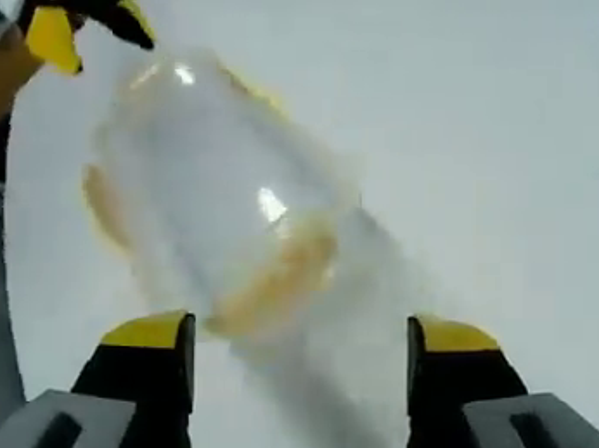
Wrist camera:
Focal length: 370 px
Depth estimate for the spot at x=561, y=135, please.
18.6 cm
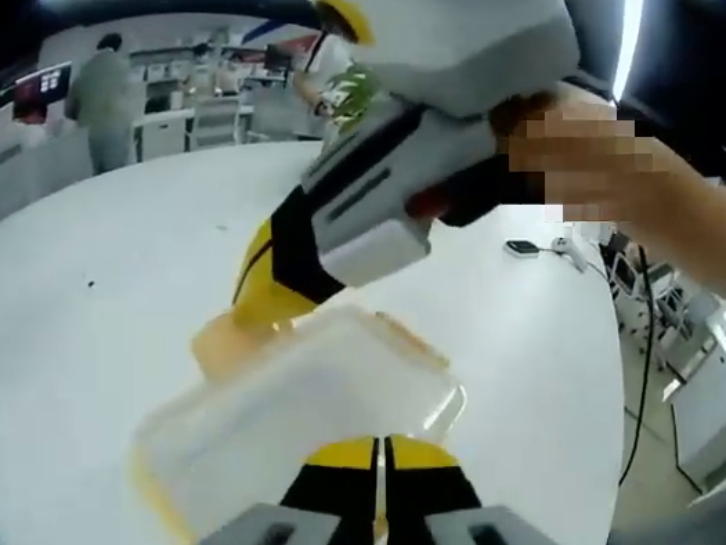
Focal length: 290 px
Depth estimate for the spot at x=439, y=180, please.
7.3 cm
